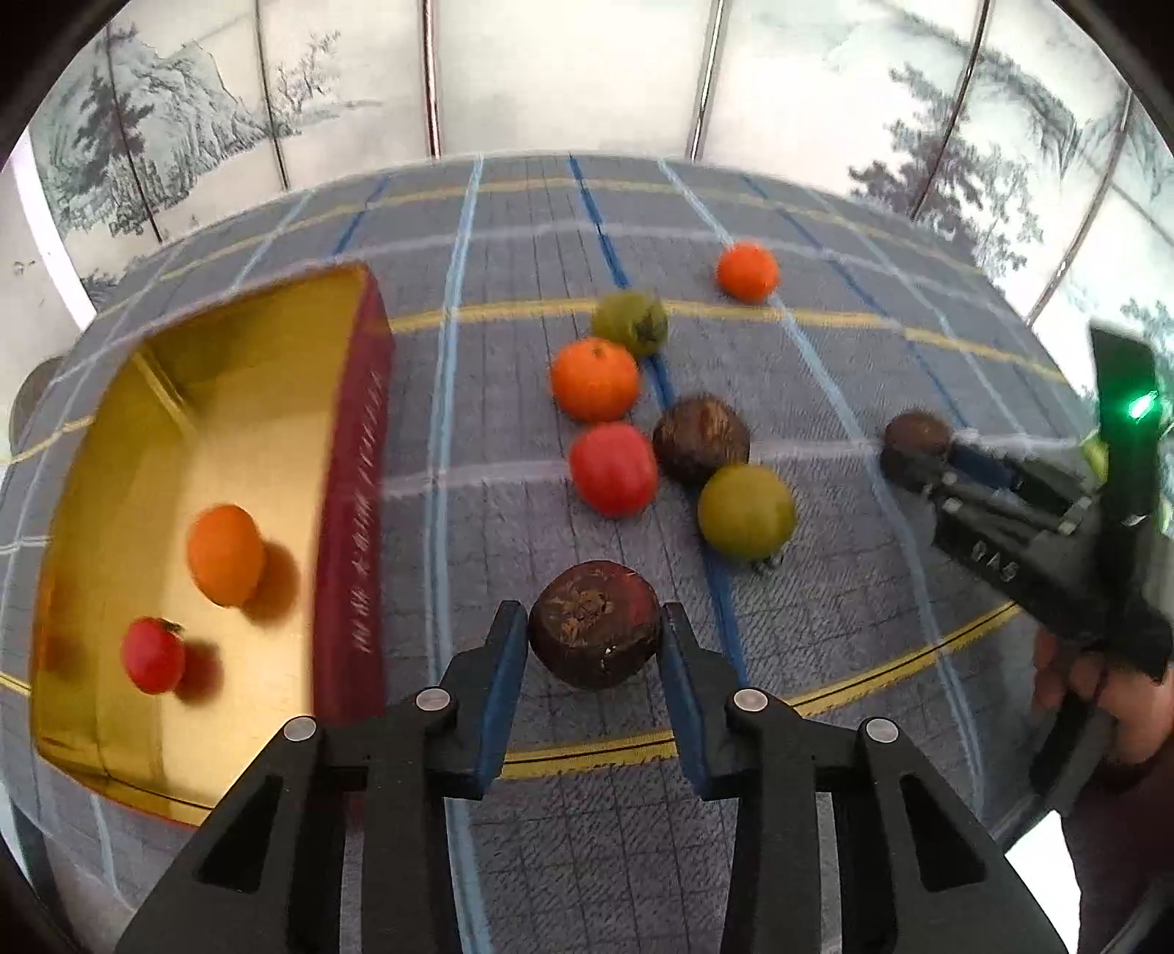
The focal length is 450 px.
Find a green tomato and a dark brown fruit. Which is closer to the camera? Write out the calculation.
Green tomato: at (629, 324), depth ≈ 19.4 cm
Dark brown fruit: at (595, 624), depth ≈ 11.1 cm
Compare the depths: 11.1 < 19.4
Closer: dark brown fruit
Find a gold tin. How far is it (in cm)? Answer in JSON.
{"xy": [219, 351], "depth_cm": 18.7}
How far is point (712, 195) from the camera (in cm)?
36.7
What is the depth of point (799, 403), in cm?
21.4
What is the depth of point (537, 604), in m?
0.12
